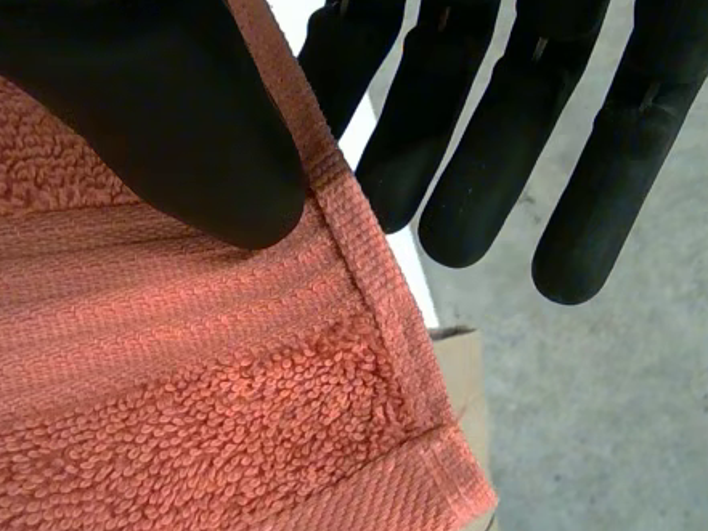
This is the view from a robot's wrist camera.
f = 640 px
Could you estimate how far the point at 679,395 is from the camera (centimetres)? Number only.
52.0

Could you estimate how far the point at 472,422 is from the camera (centimetres)? Number only.
31.6

Could you estimate how far the point at 626,196 is from the camera (centimetres)? Number only.
11.7

Could you estimate how far the point at 644,129 is from the camera (centimetres)? Number only.
11.6

Could you estimate how far the point at 668,294 is from the camera (centimetres)? Number only.
50.9

Could you estimate how far the point at 610,464 is from the camera (centimetres)? Number only.
55.2

what is distance between the point at 668,294 and the point at 654,345
I need it in centimetres. Number only.
4.6

